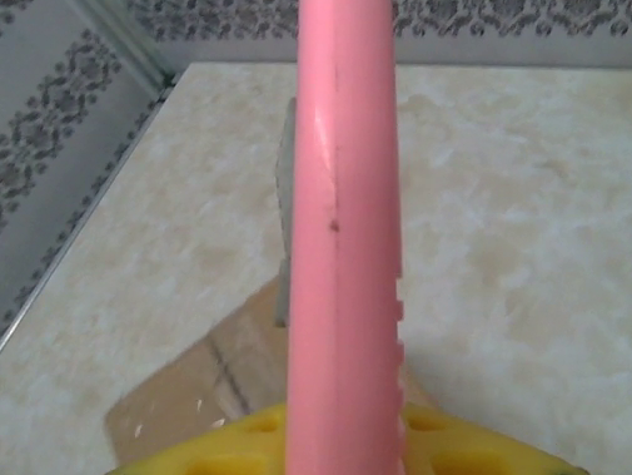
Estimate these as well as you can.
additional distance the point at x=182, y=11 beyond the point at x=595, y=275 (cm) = 27.5
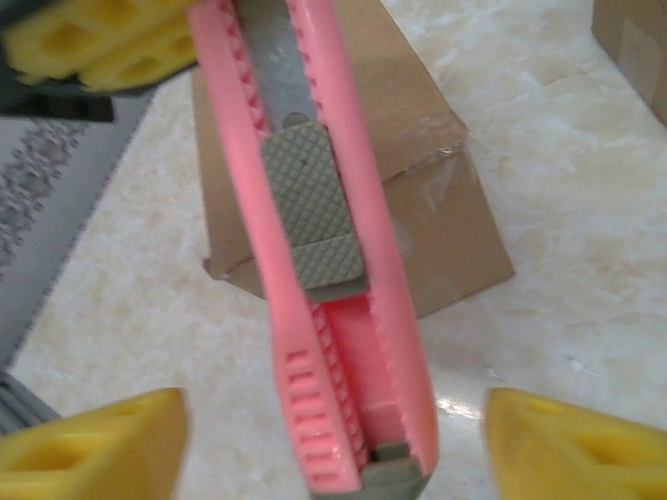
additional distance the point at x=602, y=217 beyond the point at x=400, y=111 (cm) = 9.5
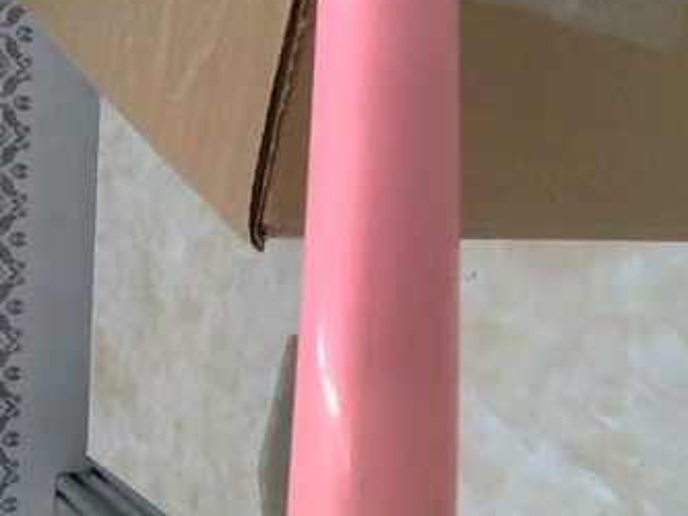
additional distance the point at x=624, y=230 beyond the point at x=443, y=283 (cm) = 10.4
